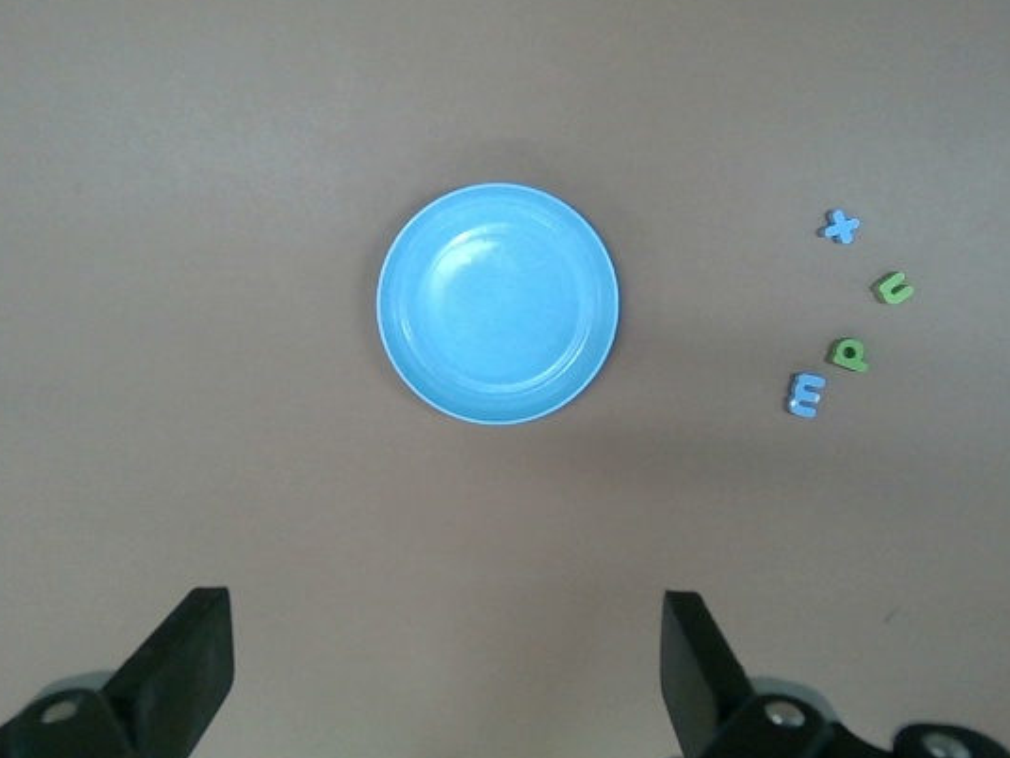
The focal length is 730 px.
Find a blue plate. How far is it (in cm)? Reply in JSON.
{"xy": [496, 287], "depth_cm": 61.9}
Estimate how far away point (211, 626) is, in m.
0.14
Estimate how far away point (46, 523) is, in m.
0.65
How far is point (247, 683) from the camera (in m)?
0.68
